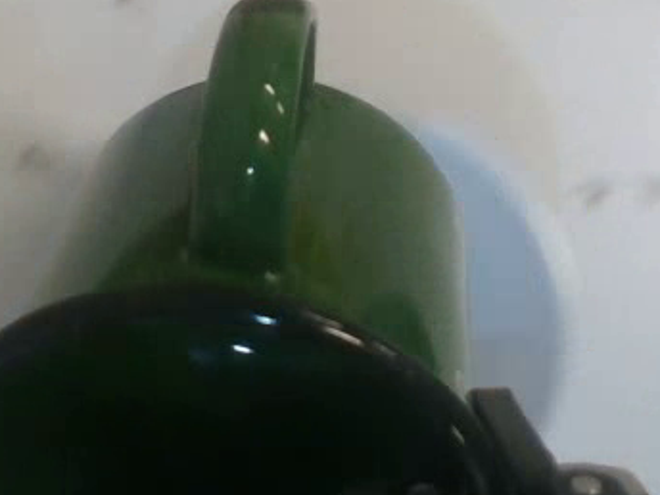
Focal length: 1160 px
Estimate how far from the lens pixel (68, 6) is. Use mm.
400
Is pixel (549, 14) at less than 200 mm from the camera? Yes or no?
No
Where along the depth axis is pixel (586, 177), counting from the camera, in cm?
39.8
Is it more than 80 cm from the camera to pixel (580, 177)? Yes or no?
No
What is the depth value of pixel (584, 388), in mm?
403
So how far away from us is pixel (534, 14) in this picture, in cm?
39.7
